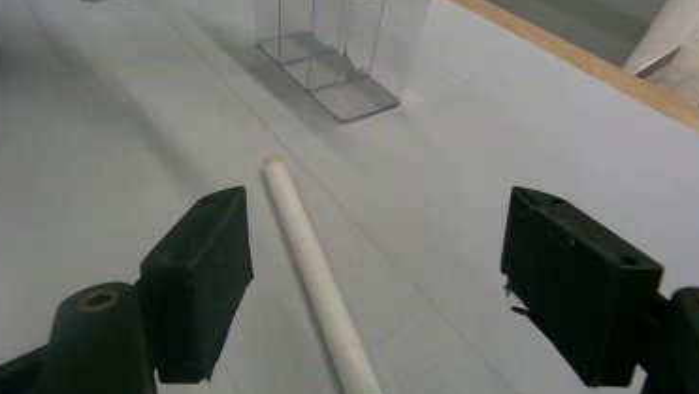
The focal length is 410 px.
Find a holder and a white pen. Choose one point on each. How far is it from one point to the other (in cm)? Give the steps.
Holder: at (347, 31), depth ~ 23.4 cm
White pen: at (313, 257), depth ~ 19.3 cm
Gap across the image ~ 12.4 cm
Depth gap = 23.4 - 19.3 = 4.1 cm
Straight-line distance = sqrt(gap across the image**2 + depth gap**2) = sqrt(12.4**2 + 4.1**2) = 13.1 cm
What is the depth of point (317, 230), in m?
0.216
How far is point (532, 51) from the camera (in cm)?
39.3
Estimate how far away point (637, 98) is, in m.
0.398
